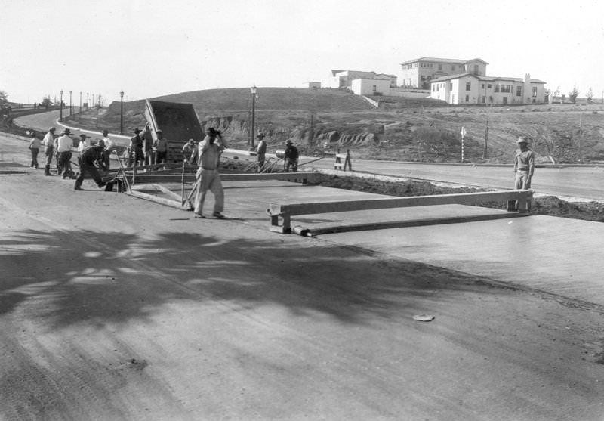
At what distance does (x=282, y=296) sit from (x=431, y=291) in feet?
5.48

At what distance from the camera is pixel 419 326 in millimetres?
5730

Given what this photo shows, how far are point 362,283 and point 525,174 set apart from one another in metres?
8.68

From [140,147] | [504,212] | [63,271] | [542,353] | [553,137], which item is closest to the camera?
[542,353]

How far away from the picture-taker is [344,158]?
2636cm

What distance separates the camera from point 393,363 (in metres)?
4.80

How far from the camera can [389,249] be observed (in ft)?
31.4

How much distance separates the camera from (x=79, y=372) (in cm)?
455

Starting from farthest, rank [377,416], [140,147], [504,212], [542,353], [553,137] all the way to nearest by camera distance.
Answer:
[553,137]
[140,147]
[504,212]
[542,353]
[377,416]

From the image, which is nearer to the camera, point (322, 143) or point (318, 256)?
point (318, 256)

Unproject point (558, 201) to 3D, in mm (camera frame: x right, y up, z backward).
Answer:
(6328, 224, -15695)

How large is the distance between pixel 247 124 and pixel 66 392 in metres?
70.0

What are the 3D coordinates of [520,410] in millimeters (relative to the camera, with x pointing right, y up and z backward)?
(1383, -1266, -4023)

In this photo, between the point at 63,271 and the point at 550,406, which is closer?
the point at 550,406

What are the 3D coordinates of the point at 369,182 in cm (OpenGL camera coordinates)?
(229, 95, -2155)

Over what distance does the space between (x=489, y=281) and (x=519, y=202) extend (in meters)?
6.80

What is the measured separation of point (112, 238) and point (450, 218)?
6.59 metres

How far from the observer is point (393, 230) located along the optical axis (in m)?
11.4

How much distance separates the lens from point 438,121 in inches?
2363

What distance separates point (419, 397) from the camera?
4.21 meters

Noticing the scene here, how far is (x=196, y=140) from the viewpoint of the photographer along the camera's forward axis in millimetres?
25172

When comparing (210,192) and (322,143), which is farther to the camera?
(322,143)

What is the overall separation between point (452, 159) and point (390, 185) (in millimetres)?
24002
